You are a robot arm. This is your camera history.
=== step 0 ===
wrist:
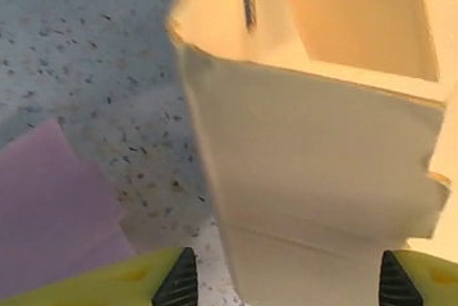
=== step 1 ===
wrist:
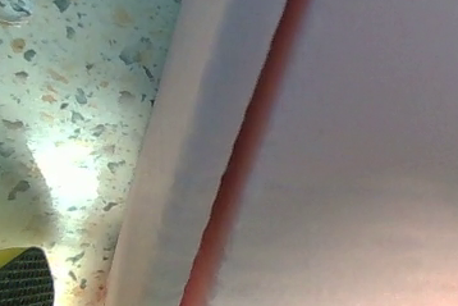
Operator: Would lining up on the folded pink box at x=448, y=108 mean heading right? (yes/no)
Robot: yes
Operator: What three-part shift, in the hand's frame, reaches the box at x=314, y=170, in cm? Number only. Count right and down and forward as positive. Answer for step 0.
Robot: (0.4, -2.3, 0.1)
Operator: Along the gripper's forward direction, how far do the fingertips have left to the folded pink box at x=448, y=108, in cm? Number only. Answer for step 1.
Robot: 1.2
